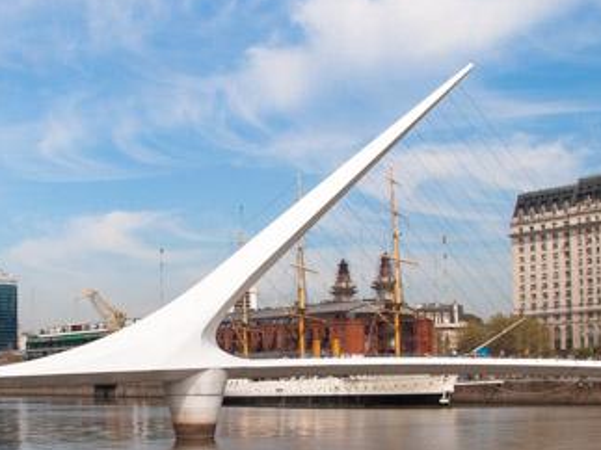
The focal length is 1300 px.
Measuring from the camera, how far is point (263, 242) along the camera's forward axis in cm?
4722

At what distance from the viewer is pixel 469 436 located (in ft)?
153

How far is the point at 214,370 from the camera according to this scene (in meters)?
44.7

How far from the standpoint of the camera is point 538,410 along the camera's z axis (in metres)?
78.4

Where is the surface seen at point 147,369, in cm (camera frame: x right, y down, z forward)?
(-514, 485, 4342)

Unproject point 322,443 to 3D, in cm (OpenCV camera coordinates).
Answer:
(74, 725, 4295)

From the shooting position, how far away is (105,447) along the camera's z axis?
4136 cm

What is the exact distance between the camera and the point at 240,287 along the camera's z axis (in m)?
46.3

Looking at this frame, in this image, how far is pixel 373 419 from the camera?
66894 millimetres

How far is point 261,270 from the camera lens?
47.0 meters

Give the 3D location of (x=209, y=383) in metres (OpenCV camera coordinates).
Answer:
(-3.14, 5.47, 44.46)

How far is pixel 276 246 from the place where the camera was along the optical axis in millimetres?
46989
